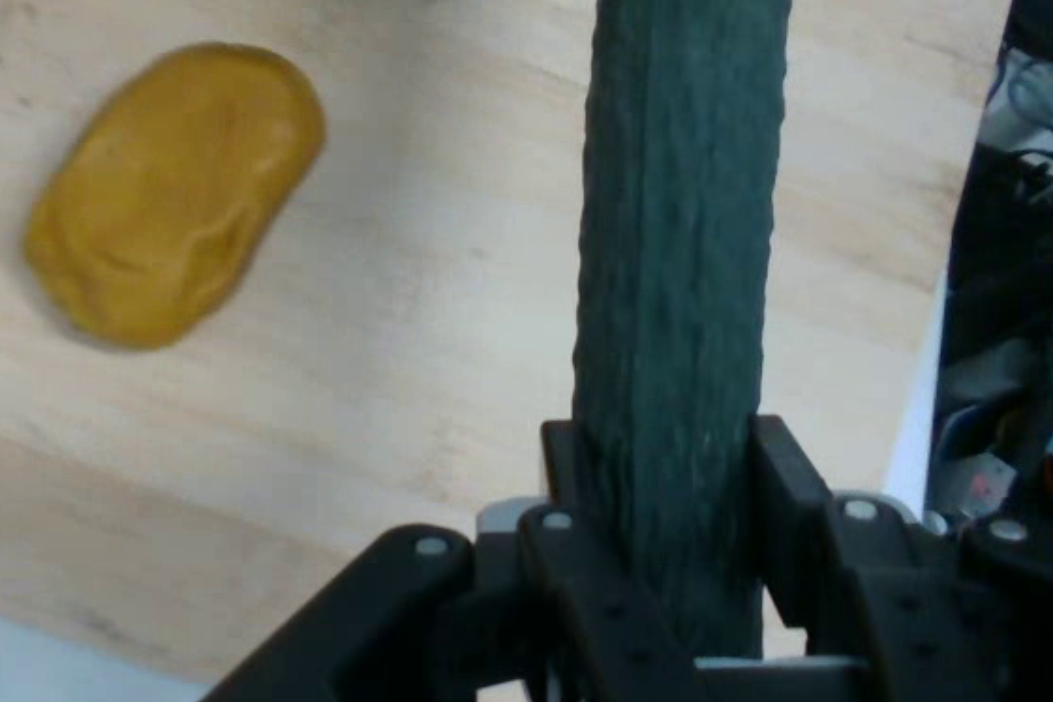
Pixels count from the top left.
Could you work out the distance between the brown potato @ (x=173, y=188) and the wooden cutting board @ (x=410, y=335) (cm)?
8.3 centimeters
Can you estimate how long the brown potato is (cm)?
9.1 centimeters
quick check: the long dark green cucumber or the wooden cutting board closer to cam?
The long dark green cucumber
